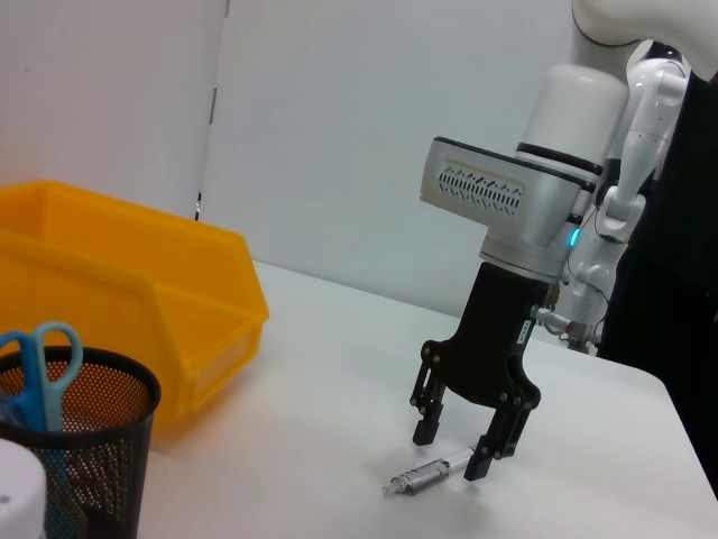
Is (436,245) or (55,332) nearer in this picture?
(55,332)

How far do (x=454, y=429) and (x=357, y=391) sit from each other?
90 mm

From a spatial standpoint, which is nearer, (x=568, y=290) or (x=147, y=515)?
(x=147, y=515)

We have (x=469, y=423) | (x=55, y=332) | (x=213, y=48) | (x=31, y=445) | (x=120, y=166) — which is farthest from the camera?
(x=213, y=48)

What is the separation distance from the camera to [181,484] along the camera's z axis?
432 millimetres

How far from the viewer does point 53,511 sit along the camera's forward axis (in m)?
0.299

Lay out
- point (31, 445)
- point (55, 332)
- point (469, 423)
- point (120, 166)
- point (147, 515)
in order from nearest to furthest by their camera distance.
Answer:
point (31, 445), point (147, 515), point (55, 332), point (469, 423), point (120, 166)

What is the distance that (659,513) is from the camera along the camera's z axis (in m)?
0.516

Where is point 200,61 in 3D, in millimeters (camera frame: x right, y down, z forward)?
(-174, -244, 795)

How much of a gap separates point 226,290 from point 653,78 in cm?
159.2

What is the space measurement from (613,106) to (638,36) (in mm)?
42

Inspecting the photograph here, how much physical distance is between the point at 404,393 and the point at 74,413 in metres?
0.319

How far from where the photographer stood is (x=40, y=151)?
0.575 metres

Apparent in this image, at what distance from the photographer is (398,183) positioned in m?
0.831

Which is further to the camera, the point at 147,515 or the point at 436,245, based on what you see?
the point at 436,245

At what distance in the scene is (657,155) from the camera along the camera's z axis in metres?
1.771

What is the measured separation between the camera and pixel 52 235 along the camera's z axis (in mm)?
587

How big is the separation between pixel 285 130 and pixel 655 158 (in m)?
1.276

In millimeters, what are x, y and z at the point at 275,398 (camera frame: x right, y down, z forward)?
(-62, 103, 558)

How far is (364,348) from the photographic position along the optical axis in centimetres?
68.9

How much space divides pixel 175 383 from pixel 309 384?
173mm

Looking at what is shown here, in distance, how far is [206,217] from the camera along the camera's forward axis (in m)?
0.891

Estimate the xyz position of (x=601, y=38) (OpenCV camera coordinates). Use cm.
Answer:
(15.0, -13.9, 41.2)
